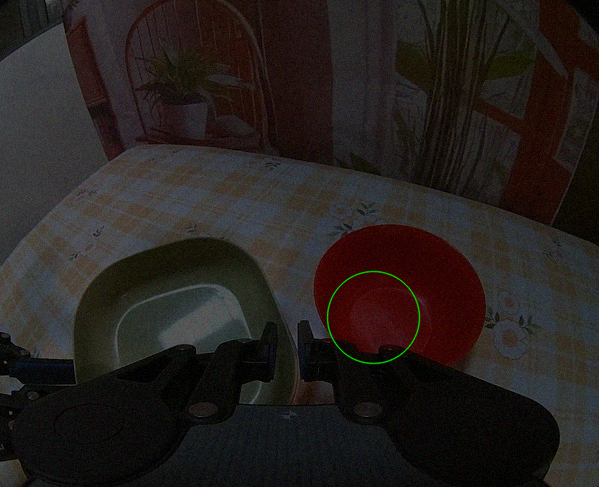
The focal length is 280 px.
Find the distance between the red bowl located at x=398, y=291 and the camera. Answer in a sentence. The distance between the lens and the red bowl located at x=398, y=291 is 22.0 cm.
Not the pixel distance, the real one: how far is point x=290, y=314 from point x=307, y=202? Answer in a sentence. A straight line from point x=290, y=314 to point x=307, y=202 would be 14.9 cm long.
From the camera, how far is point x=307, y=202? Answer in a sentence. The picture puts point x=307, y=202 at a depth of 32.3 cm.
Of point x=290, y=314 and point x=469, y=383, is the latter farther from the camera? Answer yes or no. No
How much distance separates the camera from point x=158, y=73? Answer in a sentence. In camera coordinates, point x=158, y=73 has a depth of 47.4 cm.
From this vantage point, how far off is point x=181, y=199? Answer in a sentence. The distance between the camera and point x=181, y=199 comes out to 35.5 cm.
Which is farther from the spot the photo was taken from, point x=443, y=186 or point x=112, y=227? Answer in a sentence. Of the pair point x=443, y=186 and point x=112, y=227, the one farther out is point x=443, y=186.
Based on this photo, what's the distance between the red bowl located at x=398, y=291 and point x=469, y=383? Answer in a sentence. The estimated distance from point x=469, y=383 to the red bowl located at x=398, y=291 is 16.6 cm.
